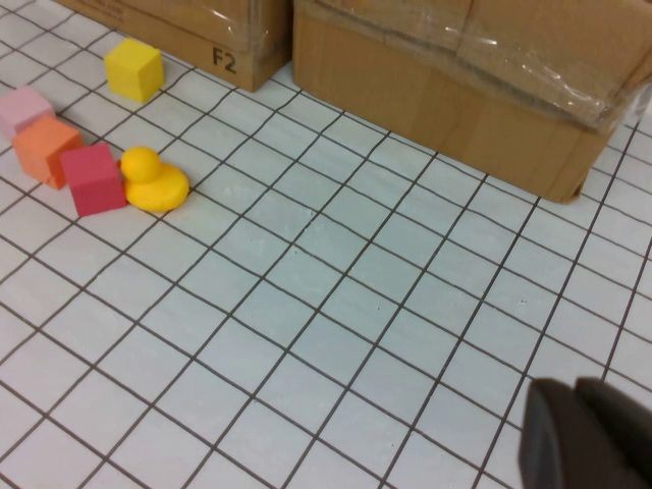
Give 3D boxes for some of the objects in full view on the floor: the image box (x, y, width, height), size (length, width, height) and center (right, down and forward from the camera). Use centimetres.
- pink cube: [60, 144, 66, 73], [3.8, 3.5, 3.2], [-17.2, -4.6, 46.1] cm
- orange cube: [12, 116, 73, 73], [3.7, 3.6, 3.4], [-20.7, -6.6, 47.1] cm
- yellow rubber duck: [120, 147, 69, 65], [4.6, 3.1, 3.7], [-12.8, -4.5, 46.4] cm

